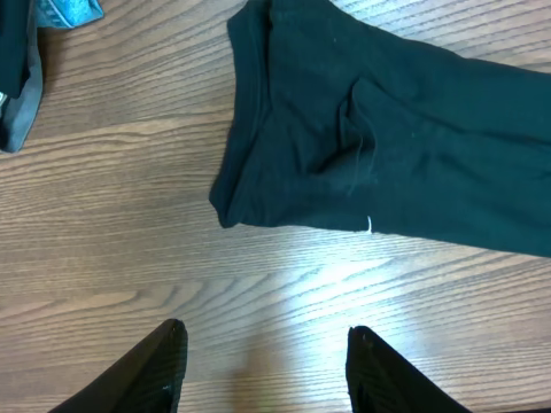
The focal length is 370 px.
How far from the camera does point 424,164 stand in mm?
323

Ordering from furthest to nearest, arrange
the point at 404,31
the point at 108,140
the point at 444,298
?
the point at 444,298 > the point at 108,140 > the point at 404,31

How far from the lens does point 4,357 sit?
0.406 m

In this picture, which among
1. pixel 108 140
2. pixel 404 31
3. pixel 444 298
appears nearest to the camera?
pixel 404 31

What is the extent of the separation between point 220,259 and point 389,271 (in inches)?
6.39

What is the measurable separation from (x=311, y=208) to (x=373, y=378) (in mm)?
267

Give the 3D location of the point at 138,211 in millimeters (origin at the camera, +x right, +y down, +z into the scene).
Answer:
(-128, 5, 346)

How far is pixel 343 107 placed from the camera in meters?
0.309

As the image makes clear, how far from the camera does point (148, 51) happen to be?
30.1cm

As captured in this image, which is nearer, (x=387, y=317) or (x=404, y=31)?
(x=404, y=31)

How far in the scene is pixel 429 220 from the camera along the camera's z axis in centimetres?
33.9

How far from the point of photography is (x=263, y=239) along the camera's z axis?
1.152 ft

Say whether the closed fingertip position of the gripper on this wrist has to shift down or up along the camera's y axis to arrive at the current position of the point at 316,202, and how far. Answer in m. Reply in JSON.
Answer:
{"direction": "up", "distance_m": 0.037}

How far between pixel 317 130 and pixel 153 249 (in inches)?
7.52

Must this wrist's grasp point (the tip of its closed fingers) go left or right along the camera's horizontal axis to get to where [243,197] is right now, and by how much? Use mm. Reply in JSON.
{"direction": "left", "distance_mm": 26}

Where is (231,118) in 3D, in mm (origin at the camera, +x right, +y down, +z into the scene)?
(-38, -75, 317)

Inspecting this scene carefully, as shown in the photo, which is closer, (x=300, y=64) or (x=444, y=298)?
(x=300, y=64)

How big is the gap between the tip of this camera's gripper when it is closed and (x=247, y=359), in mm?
329

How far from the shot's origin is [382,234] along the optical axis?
13.65 inches

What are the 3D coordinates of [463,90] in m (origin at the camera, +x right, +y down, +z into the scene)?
(0.152, -0.095, 0.304)

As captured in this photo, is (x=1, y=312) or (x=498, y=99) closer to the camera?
(x=498, y=99)

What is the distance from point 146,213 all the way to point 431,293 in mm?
284

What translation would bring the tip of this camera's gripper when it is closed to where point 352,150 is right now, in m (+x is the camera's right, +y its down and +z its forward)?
(0.069, -0.082, 0.226)

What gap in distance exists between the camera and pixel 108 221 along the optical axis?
1.149 ft

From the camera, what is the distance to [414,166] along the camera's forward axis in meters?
0.323

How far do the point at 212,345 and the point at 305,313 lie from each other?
0.106 metres

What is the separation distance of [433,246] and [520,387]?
19.9 centimetres
